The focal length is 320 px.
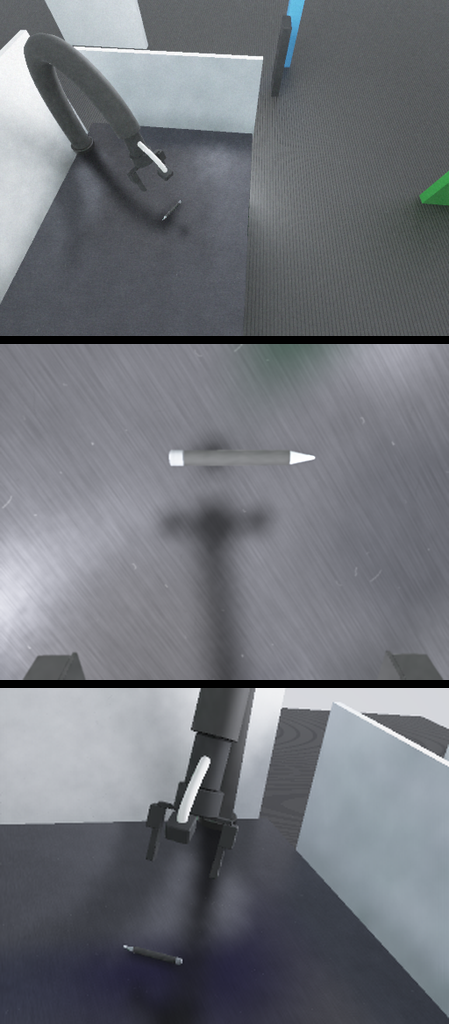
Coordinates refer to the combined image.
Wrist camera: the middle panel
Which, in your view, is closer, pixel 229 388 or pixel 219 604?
pixel 229 388

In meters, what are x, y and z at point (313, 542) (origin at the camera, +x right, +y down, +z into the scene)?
(0.062, 0.021, 0.221)

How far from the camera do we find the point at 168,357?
0.198 m

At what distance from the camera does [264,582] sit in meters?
0.225

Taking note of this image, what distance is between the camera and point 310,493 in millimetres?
216

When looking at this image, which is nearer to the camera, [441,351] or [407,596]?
[441,351]

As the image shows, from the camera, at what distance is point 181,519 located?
0.707 feet

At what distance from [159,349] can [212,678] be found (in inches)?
9.02

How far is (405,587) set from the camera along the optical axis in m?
0.230

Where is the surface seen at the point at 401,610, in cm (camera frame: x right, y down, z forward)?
(12.8, 7.2, 23.3)

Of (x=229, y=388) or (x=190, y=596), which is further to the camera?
(x=190, y=596)

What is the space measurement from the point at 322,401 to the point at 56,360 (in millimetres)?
167

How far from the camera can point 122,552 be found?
21.8 centimetres

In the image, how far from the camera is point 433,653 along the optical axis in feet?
0.786

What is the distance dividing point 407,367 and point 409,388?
0.012m

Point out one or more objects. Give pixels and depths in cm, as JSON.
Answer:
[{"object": "pen", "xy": [235, 457], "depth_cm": 20.0}]

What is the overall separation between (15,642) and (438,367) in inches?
13.37

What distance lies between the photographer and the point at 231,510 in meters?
0.216
